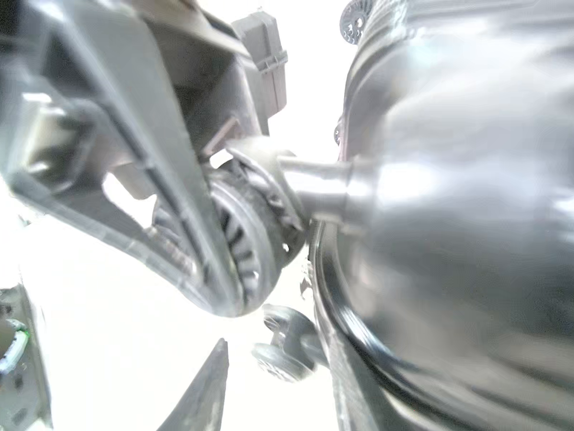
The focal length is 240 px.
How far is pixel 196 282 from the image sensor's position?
0.242ft

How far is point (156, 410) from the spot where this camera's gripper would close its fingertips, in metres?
0.20

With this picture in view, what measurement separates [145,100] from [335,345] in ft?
0.30

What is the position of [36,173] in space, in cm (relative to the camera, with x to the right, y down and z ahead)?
(-7.1, -1.1, 6.5)

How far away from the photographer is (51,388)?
23.8cm

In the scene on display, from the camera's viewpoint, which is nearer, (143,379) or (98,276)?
(143,379)

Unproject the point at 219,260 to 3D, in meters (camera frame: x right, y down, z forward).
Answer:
(-0.020, 0.012, 0.069)

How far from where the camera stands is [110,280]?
0.32 m

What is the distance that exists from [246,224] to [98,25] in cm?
5.5

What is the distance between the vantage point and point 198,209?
65 millimetres

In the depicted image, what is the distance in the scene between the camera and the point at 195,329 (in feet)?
0.85

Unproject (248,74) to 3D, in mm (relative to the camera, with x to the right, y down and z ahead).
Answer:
(-17, -58, 106)

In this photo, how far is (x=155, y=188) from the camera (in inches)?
2.37

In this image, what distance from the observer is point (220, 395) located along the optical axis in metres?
0.09

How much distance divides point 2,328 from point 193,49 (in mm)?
366

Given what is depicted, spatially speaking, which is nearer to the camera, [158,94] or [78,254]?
[158,94]

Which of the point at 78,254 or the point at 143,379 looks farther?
the point at 78,254

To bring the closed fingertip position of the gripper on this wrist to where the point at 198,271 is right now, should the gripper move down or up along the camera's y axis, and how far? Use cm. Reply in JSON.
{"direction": "up", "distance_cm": 3.4}

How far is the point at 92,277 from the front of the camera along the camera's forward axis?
1.077 feet

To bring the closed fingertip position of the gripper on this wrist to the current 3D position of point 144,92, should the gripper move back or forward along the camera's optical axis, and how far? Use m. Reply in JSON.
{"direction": "back", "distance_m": 0.038}

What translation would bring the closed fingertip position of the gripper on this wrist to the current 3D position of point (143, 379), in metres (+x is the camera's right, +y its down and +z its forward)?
(-0.138, 0.101, 0.138)

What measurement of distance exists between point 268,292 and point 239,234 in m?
0.02

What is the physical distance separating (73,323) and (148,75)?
0.35m

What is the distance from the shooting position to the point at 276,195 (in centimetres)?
7.3

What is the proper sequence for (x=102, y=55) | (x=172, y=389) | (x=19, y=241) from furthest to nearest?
(x=19, y=241), (x=172, y=389), (x=102, y=55)

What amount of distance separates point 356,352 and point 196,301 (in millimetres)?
57

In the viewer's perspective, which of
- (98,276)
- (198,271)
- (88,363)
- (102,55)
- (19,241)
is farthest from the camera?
(19,241)
